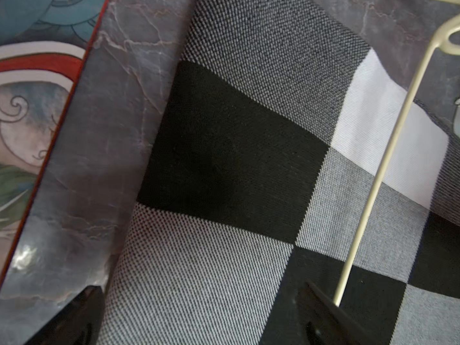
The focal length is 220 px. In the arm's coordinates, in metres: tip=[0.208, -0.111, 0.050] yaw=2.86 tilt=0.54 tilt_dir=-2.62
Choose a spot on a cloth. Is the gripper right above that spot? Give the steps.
Cloth: pixel (284, 104)
Where the gripper would land: (174, 255)
Offset right in the picture ≈ 0.077 m
Offset up in the picture ≈ 0.088 m
Picture right, in the arm's axes = (cos(yaw), sin(yaw)) = (cos(2.86), sin(2.86)) = (-0.961, 0.278)
Picture up, in the arm's axes = (-sin(yaw), cos(yaw)) = (-0.278, -0.961)
Move = offset right × picture right + offset up × picture up = 0.077 × (-0.961, 0.278) + 0.088 × (-0.278, -0.961) = (-0.098, -0.063) m
Goal = tip + move = (0.208, -0.111) + (-0.098, -0.063) = (0.110, -0.174) m
Length of the move = √((-0.098)² + (-0.063)²) = 0.117 m
Lined up (within 0.02 m)? 0.117 ≥ 0.02, so no
